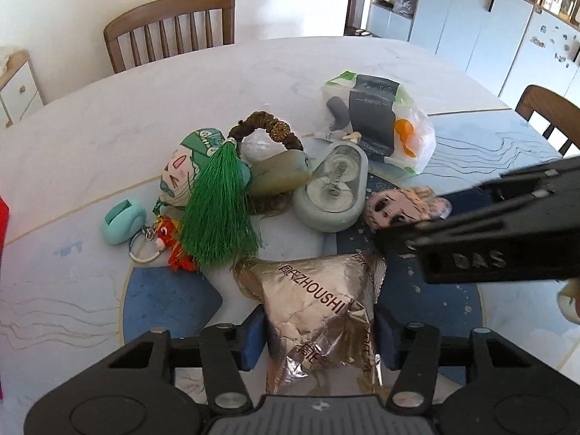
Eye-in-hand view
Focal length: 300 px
- proximity winner the silver foil snack packet @ 323,309 vs the teal clip @ 121,220: the silver foil snack packet
- nearest to cam (the grey-green oval case @ 331,190|the green tassel @ 220,208): the green tassel
- the orange keychain @ 174,244 depth value: 0.185 m
- the grey-green oval case @ 331,190 span across: 0.042 m
